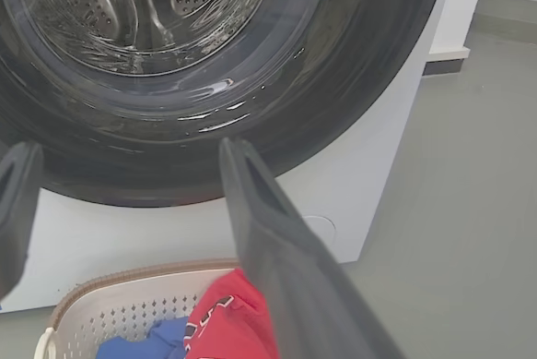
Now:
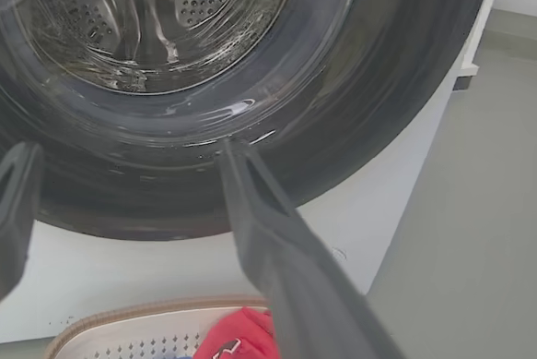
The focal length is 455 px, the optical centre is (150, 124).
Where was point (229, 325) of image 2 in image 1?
[223, 284]
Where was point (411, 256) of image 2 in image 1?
[399, 227]
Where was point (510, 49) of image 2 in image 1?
[503, 32]
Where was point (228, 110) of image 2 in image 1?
[216, 87]
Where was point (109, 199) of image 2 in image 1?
[109, 169]
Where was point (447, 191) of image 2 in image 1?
[436, 168]
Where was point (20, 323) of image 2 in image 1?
[31, 291]
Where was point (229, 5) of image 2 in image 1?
out of view
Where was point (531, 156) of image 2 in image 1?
[519, 133]
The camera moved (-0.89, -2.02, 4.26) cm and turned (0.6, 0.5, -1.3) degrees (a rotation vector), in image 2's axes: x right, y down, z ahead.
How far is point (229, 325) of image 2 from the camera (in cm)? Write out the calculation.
In image 1: (223, 284)
Lens distortion: small
Corrected for the turn = (223, 284) rotated by (-0.6, -0.5, 1.3) degrees = (215, 291)
Disparity in y = 291 - 325 = -34 px
Pixels from centre = 291 - 124 = 167 px
Depth = (focal length * move down - pixels from centre * move ahead) / disparity = (455 * (-2.02) - 167 * 4.26) / (-34) = (-919.1 - 711.42) / (-34) = -1630.52 / (-34) = 48.0 cm
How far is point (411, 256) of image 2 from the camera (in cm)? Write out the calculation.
In image 1: (399, 227)
Lens distortion: small
Corrected for the turn = (399, 227) rotated by (-0.6, -0.5, 1.3) degrees = (392, 237)
Disparity in x = 392 - 411 = -19 px
Pixels from centre = 392 - 150 = 242 px
Depth = (focal length * move right - pixels from centre * move ahead) / disparity = (455 * (-0.89) - 242 * 4.26) / (-19) = (-404.95 - 1030.92) / (-19) = -1435.87 / (-19) = 75.6 cm
